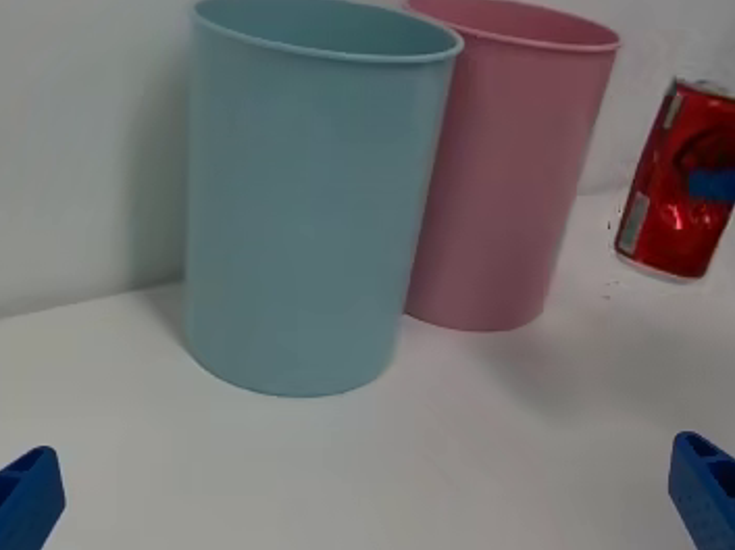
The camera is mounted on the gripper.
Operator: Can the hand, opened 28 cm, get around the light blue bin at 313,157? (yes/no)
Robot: yes
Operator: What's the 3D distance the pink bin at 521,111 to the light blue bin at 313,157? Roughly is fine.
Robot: That's roughly 17 cm.
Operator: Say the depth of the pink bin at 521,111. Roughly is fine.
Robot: 54 cm, roughly.
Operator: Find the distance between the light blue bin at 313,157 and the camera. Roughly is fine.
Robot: It's roughly 44 cm from the lens.
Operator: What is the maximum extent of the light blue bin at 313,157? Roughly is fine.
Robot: Roughly 27 cm.
